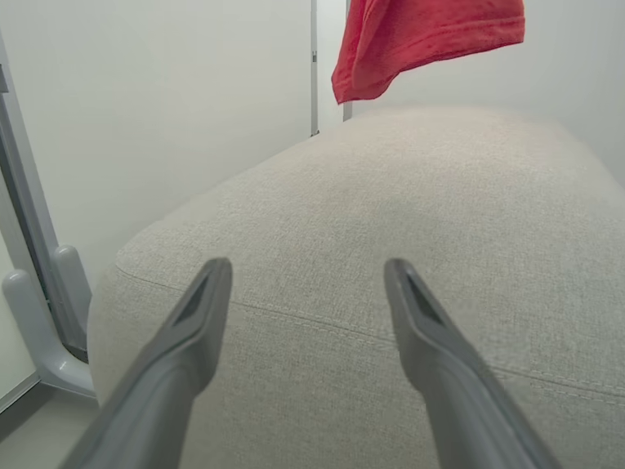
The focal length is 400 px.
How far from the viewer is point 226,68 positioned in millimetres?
933

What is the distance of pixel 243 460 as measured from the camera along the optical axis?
0.33 meters

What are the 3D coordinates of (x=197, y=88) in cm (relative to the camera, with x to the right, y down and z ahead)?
(-24.2, -30.8, 84.9)

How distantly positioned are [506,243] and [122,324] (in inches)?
13.13

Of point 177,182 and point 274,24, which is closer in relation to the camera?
point 177,182

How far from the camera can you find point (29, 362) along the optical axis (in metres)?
0.58

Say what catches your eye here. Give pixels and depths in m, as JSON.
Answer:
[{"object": "seat", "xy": [493, 229], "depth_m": 0.342}]

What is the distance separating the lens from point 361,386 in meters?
0.26

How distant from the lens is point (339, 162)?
0.53 metres

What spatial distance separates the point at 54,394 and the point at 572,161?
0.87 meters

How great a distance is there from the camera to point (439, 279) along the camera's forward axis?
290 mm

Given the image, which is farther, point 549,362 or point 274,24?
point 274,24

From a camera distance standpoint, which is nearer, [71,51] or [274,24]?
[71,51]

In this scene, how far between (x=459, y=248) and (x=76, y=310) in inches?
23.44

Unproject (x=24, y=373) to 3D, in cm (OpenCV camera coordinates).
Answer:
(-42.1, 20.4, 57.5)

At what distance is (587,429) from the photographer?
216 mm

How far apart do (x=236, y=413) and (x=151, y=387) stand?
265 millimetres

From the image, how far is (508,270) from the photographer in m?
0.29
